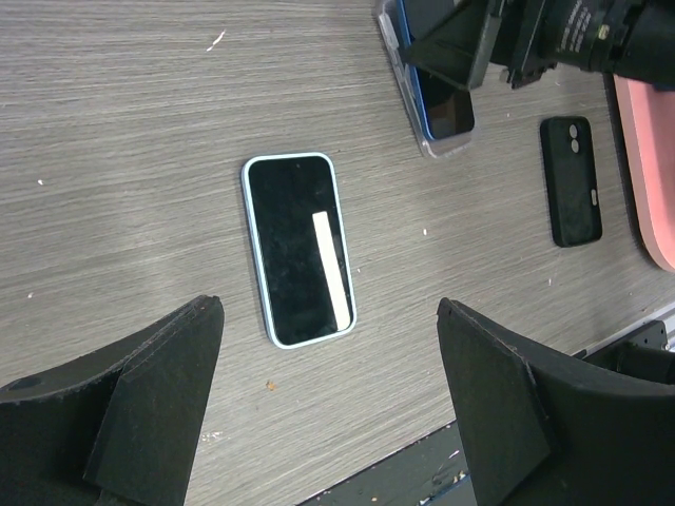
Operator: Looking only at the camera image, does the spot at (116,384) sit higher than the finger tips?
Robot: no
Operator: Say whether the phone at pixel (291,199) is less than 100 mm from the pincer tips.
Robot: no
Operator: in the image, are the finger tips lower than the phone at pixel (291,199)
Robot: yes
